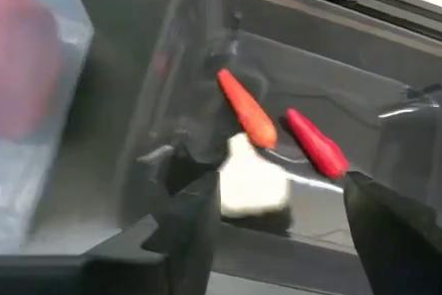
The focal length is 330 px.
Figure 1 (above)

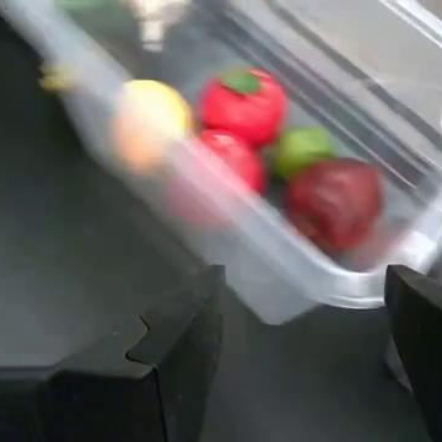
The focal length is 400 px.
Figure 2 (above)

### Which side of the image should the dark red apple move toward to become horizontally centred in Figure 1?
right

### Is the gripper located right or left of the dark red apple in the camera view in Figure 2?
left

